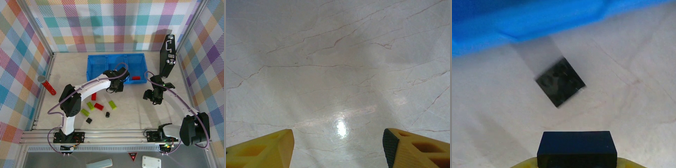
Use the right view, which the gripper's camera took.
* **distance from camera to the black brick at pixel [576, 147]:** 0.083m.
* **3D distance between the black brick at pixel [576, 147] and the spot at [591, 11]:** 0.091m.
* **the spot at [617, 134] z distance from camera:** 0.187m.
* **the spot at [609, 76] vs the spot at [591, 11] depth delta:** 0.050m.
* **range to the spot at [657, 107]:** 0.184m.
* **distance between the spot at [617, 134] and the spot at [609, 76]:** 0.057m.
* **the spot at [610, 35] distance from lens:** 0.181m.
